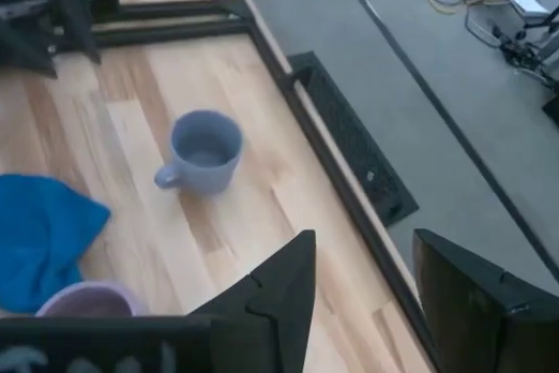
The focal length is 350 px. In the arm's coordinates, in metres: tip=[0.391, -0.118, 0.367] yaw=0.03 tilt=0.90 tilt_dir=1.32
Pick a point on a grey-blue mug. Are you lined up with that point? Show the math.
Grey-blue mug: at (207, 143)
Going straight down, the gripper lands at: (234, 335)
Error right in the picture ≈ -0.075 m
Error up in the picture ≈ 0.243 m
Picture right, in the arm's axes = (cos(yaw), sin(yaw)) = (cos(0.03), sin(0.03)) = (1.000, 0.030)
Picture up, in the arm's axes = (-sin(yaw), cos(yaw)) = (-0.030, 1.000)
Move = error right · picture right + error up · picture up = -0.075 · (1.000, 0.030) + 0.243 · (-0.030, 1.000) = (-0.082, 0.241) m
Target = tip + move = (0.391, -0.118) + (-0.082, 0.241) = (0.309, 0.123) m
Length of the move = √((-0.082)² + 0.241²) = 0.255 m
Lined up (within 0.02 m)? 0.255 ≥ 0.02, so no
